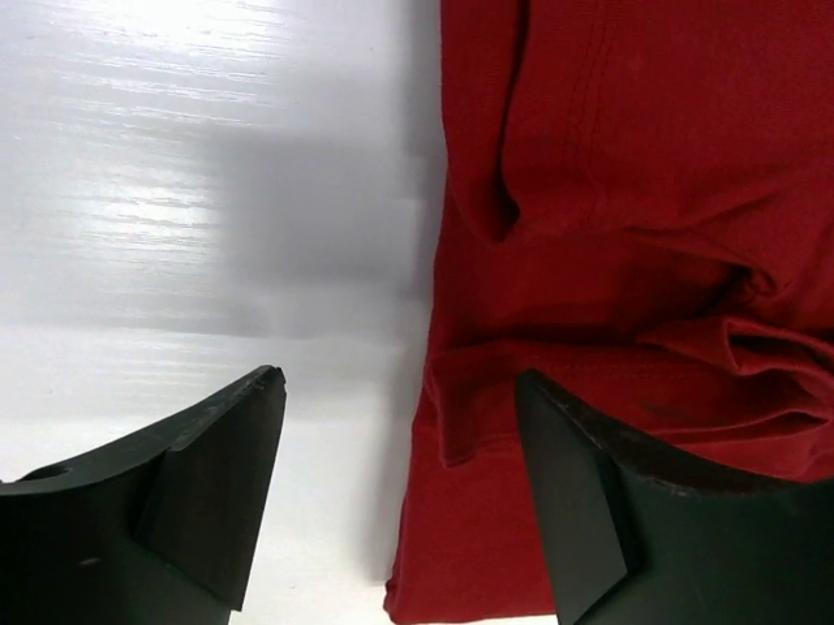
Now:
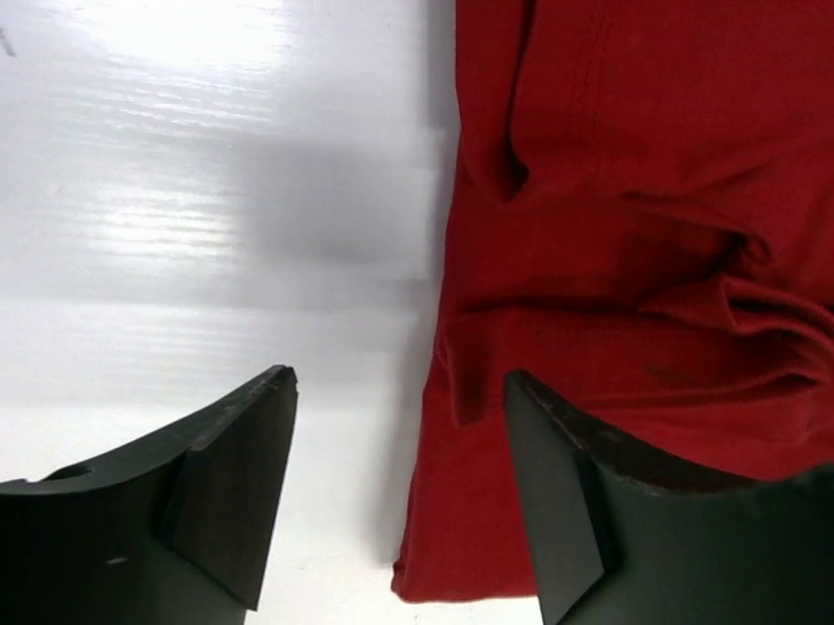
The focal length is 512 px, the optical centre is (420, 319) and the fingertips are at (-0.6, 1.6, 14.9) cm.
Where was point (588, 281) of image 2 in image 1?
[583, 310]
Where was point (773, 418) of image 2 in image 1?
[775, 453]
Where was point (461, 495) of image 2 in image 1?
[453, 524]
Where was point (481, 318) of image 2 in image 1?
[471, 352]
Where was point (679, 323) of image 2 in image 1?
[677, 357]
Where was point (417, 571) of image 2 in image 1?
[408, 595]
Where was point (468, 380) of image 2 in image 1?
[456, 418]
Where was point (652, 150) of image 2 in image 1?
[652, 186]
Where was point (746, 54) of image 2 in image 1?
[755, 77]
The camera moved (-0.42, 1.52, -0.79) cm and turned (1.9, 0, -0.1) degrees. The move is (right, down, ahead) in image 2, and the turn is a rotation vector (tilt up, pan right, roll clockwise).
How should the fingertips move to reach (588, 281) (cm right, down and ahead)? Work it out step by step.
Match in image 1: (583, 310)
Lens distortion: small
Corrected for the turn = (583, 310) rotated by (-1.9, 0, 0.1) degrees = (583, 327)
Parallax in y = 327 − 281 = 46 px
Pixels from centre = 327 − 319 = 8 px
Depth = (focal length × move down − pixels from centre × move ahead) ÷ parallax = (512 × 1.52 − 8 × (-0.79)) ÷ 46 = (778.24 − (-6.32)) ÷ 46 = 784.56 ÷ 46 = 17.1 cm
Right of the camera = (x − centre x) × depth ÷ focal length = (588 − 420) × 17.1 ÷ 512 = 5.6 cm
Down from the camera = (y − centre y) × depth ÷ focal length = (281 − 319) × 17.1 ÷ 512 = -1.3 cm
From the fingertips = (right, down, depth) − fingertips = (5.6, -1.3, 17.1) − (-0.6, 1.6, 14.9) = (6.2, -2.9, 2.2) cm
Between the fingers? no
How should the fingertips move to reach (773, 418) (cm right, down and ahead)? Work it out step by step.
Match in image 1: (775, 453)
Lens distortion: small
Corrected for the turn = (775, 453) rotated by (-1.9, 0, 0.1) degrees = (778, 472)
Parallax in y = 472 − 418 = 54 px
Pixels from centre = 472 − 319 = 153 px
Depth = (focal length × move down − pixels from centre × move ahead) ÷ parallax = (512 × 1.52 − 153 × (-0.79)) ÷ 54 = (778.24 − (-120.87)) ÷ 54 = 899.11 ÷ 54 = 16.7 cm
Right of the camera ≈ 11.7 cm
Down from the camera ≈ 3.3 cm
From the fingertips = (right, down, depth) − fingertips = (11.7, 3.3, 16.7) − (-0.6, 1.6, 14.9) = (12.3, 1.7, 1.8) cm
Between the fingers? no
